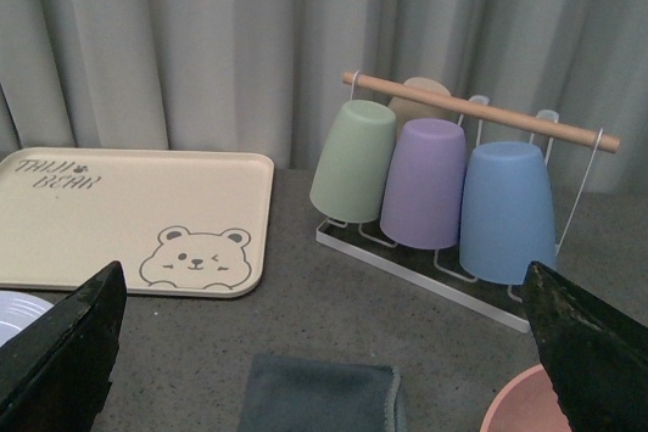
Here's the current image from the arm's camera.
Measured left/right from the fingertips, the grey cloth at (313, 405) sits 21 millimetres right.
The gripper's remaining advance to be level with the pink bowl at (506, 427) is 90 millimetres.
The vertical component of the pink bowl at (506, 427)'s offset from the gripper axis, in the wrist image, is 202 millimetres down.
To be level with the grey cloth at (313, 405), the gripper must still advance 149 millimetres.
